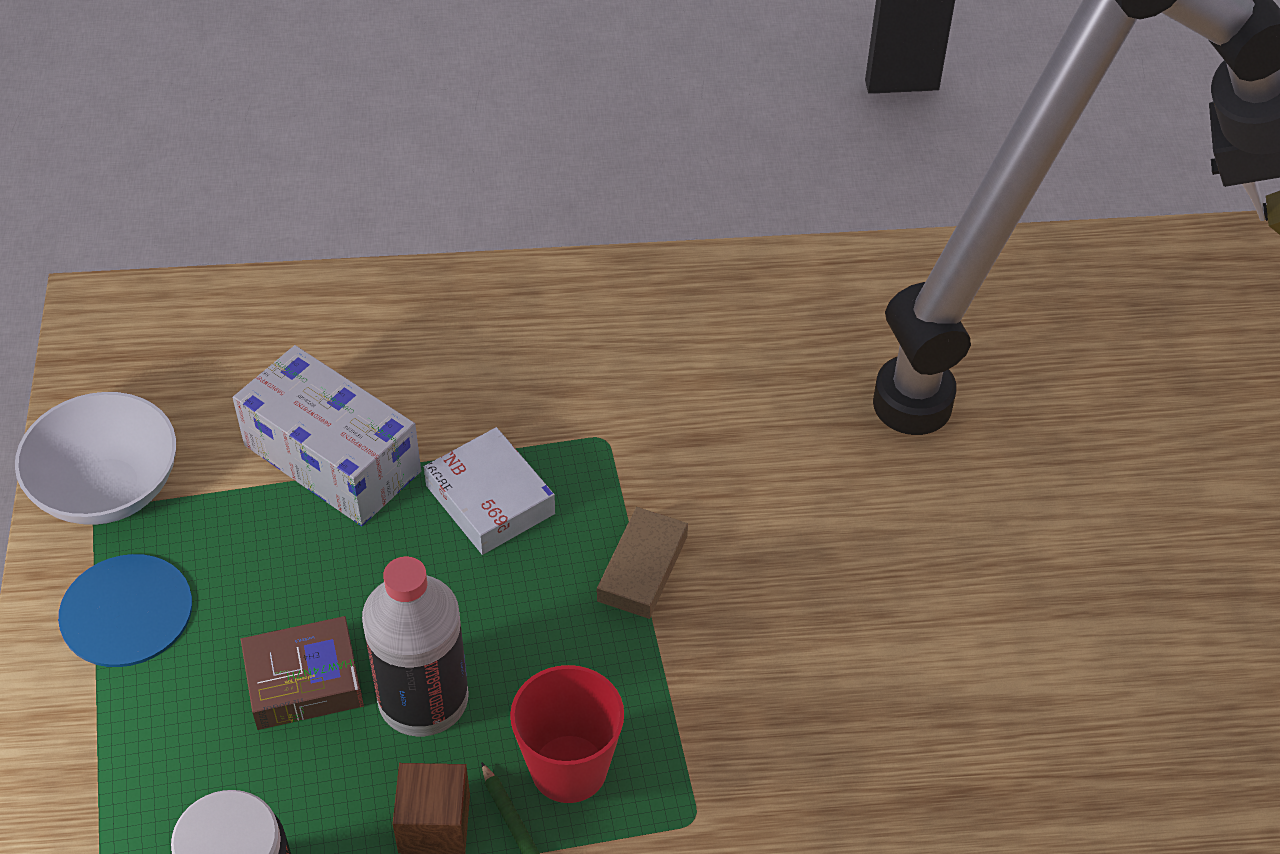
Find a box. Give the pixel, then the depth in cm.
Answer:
(489, 490), 154.7 cm

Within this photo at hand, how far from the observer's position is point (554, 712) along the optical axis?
4.628 feet

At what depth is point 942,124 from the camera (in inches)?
113.11

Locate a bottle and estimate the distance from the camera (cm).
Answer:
[415,650], 134.4 cm

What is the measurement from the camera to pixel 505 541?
5.079 feet

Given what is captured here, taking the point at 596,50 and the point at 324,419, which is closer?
the point at 324,419

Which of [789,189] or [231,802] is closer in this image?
[231,802]

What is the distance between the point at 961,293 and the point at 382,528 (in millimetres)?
510

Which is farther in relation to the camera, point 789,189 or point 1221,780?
point 789,189

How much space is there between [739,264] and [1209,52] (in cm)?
154.3

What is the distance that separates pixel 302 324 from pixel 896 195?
1.300 metres

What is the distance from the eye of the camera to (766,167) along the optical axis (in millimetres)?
2809

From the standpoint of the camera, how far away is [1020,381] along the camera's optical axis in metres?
1.665

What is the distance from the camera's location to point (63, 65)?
293.2 centimetres

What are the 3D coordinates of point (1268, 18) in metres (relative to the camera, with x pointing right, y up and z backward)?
(0.449, 0.292, -1.348)

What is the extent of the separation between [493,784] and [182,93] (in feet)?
5.865

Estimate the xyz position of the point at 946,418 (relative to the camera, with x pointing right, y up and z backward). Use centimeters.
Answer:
(26.4, 0.7, -162.2)

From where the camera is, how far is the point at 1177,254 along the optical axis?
1765 millimetres

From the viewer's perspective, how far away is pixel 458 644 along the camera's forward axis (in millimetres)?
1380
